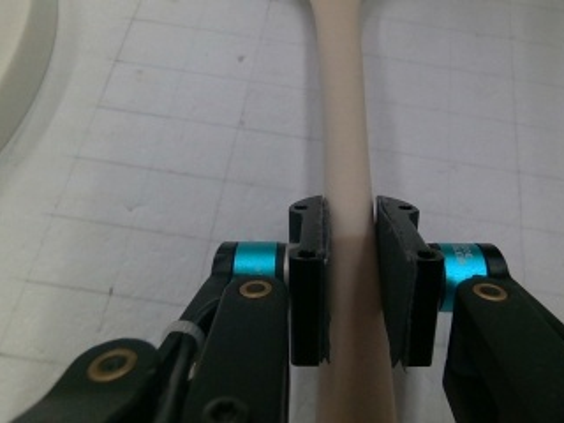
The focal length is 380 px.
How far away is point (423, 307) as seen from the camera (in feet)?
0.227

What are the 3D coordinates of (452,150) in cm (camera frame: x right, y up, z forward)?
(5.8, 2.1, 12.5)

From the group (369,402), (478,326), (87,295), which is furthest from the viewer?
(87,295)

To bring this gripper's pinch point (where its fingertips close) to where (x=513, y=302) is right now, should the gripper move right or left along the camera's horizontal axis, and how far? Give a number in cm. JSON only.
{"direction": "right", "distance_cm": 1.9}

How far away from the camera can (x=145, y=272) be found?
11.3cm

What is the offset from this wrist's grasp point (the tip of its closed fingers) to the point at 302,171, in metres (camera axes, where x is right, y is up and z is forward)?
(-0.012, 0.020, 0.011)

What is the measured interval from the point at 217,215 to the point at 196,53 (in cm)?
6.3

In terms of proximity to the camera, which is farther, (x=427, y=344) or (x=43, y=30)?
(x=43, y=30)

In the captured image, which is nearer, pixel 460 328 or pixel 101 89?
pixel 460 328

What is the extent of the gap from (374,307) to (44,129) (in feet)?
0.385

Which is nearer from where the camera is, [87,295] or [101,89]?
[87,295]

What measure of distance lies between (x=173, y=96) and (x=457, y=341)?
11.5 cm

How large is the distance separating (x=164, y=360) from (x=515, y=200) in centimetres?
11.4

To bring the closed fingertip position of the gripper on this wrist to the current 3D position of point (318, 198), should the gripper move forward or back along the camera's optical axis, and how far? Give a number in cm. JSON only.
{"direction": "back", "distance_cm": 1.8}

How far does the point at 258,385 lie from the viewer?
47 mm

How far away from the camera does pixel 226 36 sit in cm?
14.2

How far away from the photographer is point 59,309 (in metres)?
0.110

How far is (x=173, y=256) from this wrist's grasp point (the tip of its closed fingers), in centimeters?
5.1

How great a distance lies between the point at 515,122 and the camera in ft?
0.420

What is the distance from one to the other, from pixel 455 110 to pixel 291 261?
96 millimetres

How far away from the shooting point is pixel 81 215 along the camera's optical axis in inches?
4.69

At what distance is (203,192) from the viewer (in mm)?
121

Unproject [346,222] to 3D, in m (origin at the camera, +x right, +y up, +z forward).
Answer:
(0.015, -0.003, 0.090)

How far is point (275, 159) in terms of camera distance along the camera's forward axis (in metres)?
0.125

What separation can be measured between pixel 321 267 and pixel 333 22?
0.090 m

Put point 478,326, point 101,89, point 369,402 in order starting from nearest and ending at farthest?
point 478,326 < point 369,402 < point 101,89

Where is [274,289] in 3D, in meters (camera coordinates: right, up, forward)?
(-0.001, -0.013, 0.066)
